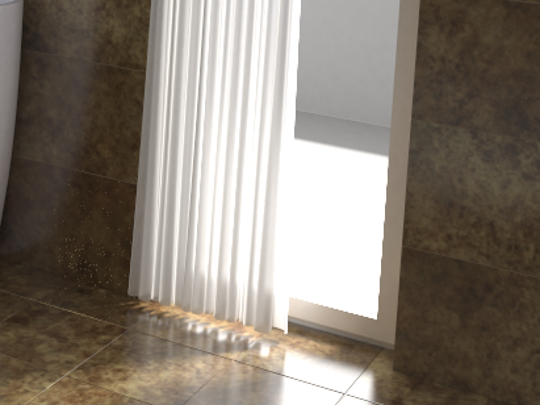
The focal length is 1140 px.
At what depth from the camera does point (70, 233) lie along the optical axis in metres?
3.75

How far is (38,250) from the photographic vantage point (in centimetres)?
382

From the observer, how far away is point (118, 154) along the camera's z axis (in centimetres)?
360

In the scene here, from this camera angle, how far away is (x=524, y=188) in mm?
3092

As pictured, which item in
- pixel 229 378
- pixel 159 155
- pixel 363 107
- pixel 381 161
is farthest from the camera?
pixel 363 107

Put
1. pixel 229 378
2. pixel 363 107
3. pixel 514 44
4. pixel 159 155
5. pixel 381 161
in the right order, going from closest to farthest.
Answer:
pixel 514 44
pixel 229 378
pixel 159 155
pixel 381 161
pixel 363 107

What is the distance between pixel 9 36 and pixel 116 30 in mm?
326

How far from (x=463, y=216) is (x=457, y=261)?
0.12 meters

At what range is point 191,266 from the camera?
139 inches

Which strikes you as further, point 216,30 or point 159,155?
point 159,155

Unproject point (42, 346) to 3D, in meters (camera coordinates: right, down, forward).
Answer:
(-0.64, 0.39, 3.35)

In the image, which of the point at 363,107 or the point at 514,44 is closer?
the point at 514,44

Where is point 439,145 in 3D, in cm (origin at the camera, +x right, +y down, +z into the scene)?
(46, -16, 315)

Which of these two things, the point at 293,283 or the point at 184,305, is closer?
the point at 184,305

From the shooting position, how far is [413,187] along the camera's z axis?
3218 millimetres

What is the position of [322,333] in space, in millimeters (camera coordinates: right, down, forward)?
(151, 370, 3578)

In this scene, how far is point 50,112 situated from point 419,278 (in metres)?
1.26

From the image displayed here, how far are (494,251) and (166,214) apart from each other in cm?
97

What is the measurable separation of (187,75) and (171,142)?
0.69ft

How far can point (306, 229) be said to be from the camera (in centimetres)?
447

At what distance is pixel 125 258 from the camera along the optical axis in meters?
3.68

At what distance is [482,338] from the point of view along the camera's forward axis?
3258 mm

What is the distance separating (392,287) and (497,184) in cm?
50
